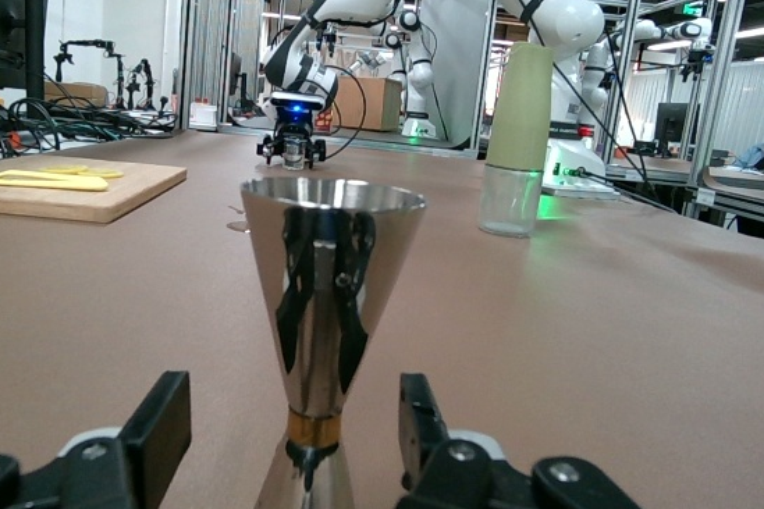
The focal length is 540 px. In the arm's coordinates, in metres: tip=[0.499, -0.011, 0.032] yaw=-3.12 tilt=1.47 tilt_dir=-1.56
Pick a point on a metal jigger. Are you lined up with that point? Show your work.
Metal jigger: pixel (331, 238)
Spot straight below the gripper: (295, 396)
Gap right in the picture ≈ 0.006 m
Gap up in the picture ≈ -0.031 m (measured parallel to the ground, though from here the point appears above the landing spot)
Picture right, in the arm's axes = (cos(yaw), sin(yaw)) = (cos(-3.12), sin(-3.12)) = (-1.000, -0.022)
Picture up, in the arm's axes = (-sin(yaw), cos(yaw)) = (0.022, -1.000)
Move = gap right × picture right + gap up × picture up = 0.006 × (-1.000, -0.022) + (-0.031) × (0.022, -1.000) = (-0.007, 0.031) m
New position = tip + move = (0.499, -0.011) + (-0.007, 0.031) = (0.492, 0.020) m
Length of the move = √((-0.007)² + 0.031²) = 0.032 m
Lined up (within 0.02 m)? 0.032 ≥ 0.02, so no
